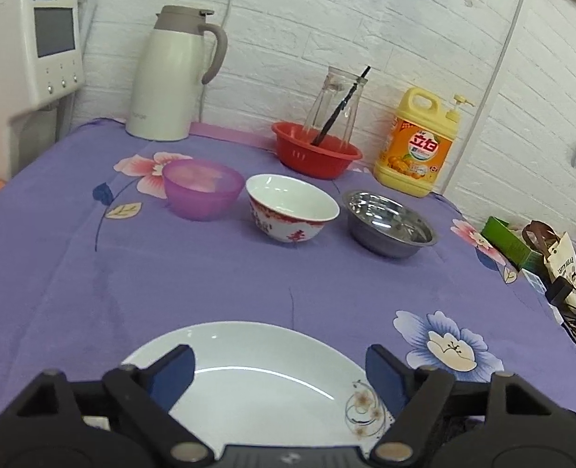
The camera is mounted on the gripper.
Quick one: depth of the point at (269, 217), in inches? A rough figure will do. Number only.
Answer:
15
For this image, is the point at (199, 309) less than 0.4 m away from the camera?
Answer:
yes
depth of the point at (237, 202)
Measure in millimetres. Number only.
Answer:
470
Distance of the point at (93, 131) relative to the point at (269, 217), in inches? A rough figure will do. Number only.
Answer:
17
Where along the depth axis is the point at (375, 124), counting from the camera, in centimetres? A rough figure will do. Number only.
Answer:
80
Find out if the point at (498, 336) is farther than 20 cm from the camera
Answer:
yes
